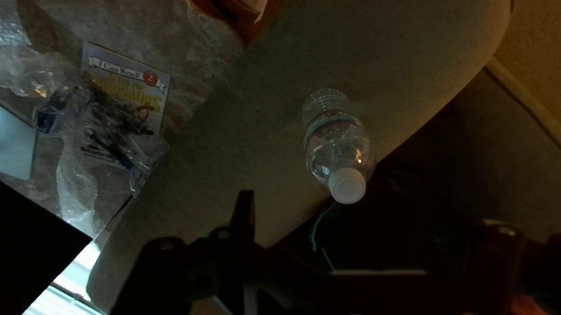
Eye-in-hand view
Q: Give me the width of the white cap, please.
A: About 2.9 cm
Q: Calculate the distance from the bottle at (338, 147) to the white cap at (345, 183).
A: About 3.9 cm
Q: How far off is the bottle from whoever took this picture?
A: About 28.6 cm
